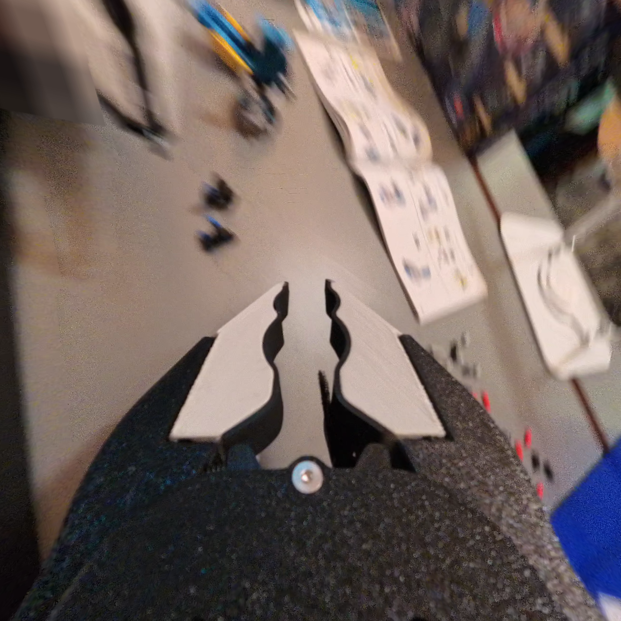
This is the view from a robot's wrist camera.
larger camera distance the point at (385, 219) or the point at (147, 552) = The point at (385, 219).
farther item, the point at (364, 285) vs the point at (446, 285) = The point at (446, 285).
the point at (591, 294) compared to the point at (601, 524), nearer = The point at (601, 524).
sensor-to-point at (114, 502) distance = 5.1 centimetres.
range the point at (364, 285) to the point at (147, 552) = 23.0 centimetres.
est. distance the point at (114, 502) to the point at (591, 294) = 61.1 centimetres.
